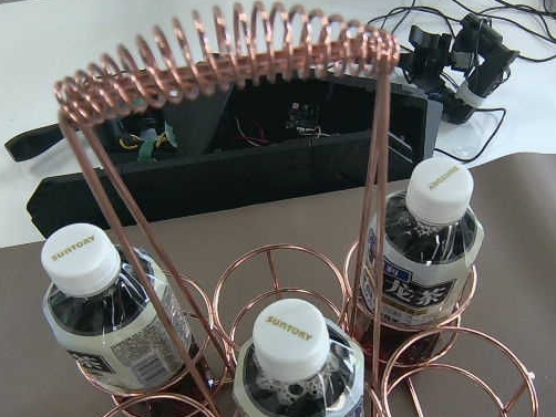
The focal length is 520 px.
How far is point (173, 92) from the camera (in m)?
0.15
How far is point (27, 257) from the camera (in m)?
0.54
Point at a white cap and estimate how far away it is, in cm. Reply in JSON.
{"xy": [78, 256], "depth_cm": 26.0}
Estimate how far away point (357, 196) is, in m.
0.54
